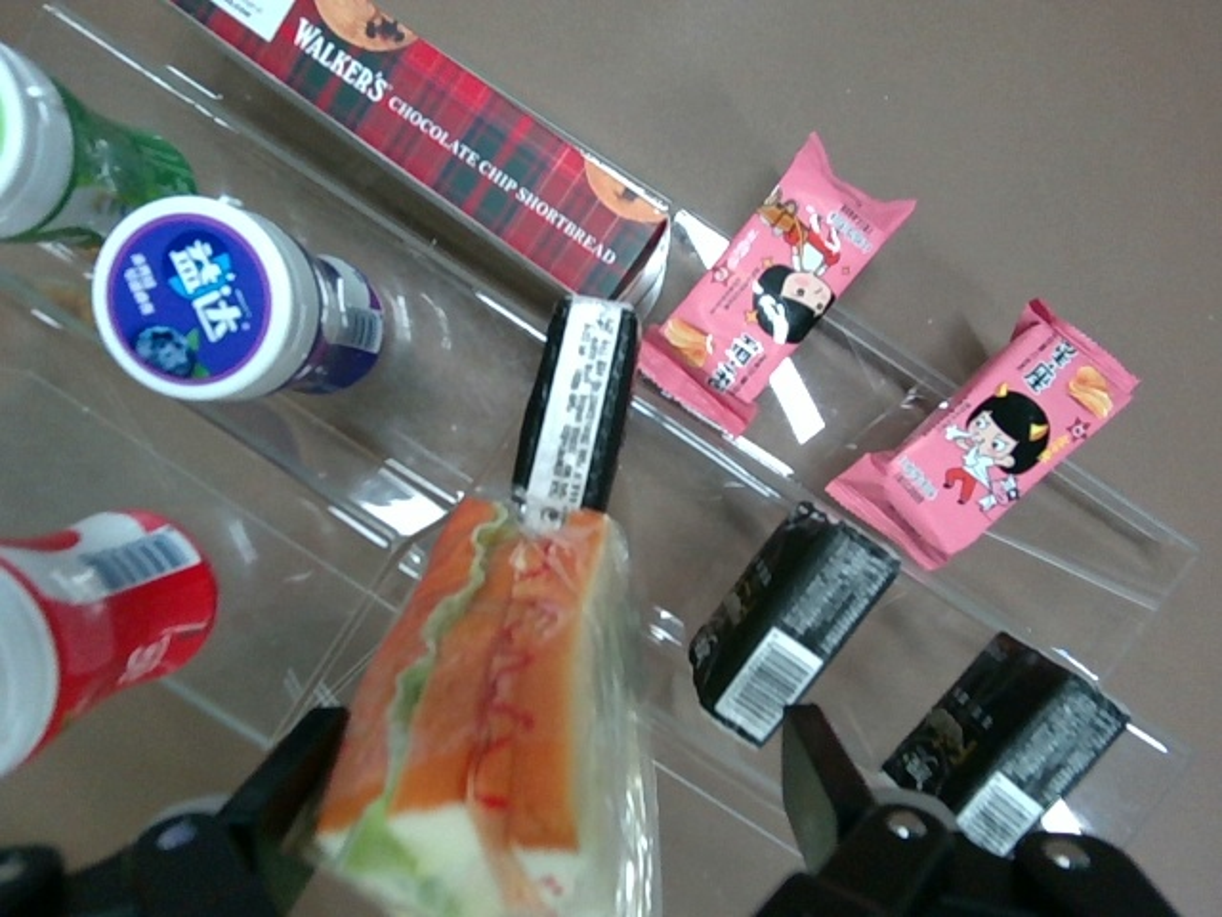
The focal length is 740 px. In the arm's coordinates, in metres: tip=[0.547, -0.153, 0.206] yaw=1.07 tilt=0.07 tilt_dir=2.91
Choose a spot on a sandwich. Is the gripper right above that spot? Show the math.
Sandwich: at (487, 709)
Going straight down, the gripper lands at: (573, 712)
Gap right in the image ≈ -0.015 m
Gap up in the image ≈ 0.008 m
Image right, in the arm's axes = (cos(yaw), sin(yaw)) = (cos(1.07), sin(1.07)) = (0.480, 0.877)
Image up, in the arm's axes = (-sin(yaw), cos(yaw)) = (-0.877, 0.480)
Move = gap right * image right + gap up * image up = -0.015 * (0.480, 0.877) + 0.008 * (-0.877, 0.480) = (-0.014, -0.009) m
New position = tip + move = (0.547, -0.153) + (-0.014, -0.009) = (0.533, -0.162) m
Distance to move = sqrt((-0.014)^2 + (-0.009)^2) = 0.017 m
Lined up (within 0.02 m)? 0.017 < 0.02, so yes
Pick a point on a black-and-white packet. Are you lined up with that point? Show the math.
Black-and-white packet: at (577, 400)
Going straight down, the gripper lands at: (573, 712)
Gap right in the image ≈ -0.002 m
Gap up in the image ≈ 0.067 m
Image right, in the arm's axes = (cos(yaw), sin(yaw)) = (cos(1.07), sin(1.07)) = (0.480, 0.877)
Image up, in the arm's axes = (-sin(yaw), cos(yaw)) = (-0.877, 0.480)
Move = gap right * image right + gap up * image up = -0.002 * (0.480, 0.877) + 0.067 * (-0.877, 0.480) = (-0.060, 0.030) m
New position = tip + move = (0.547, -0.153) + (-0.060, 0.030) = (0.487, -0.123) m
Distance to move = sqrt((-0.060)^2 + 0.030^2) = 0.067 m
Lined up (within 0.02 m)? 0.067 >= 0.02, so no
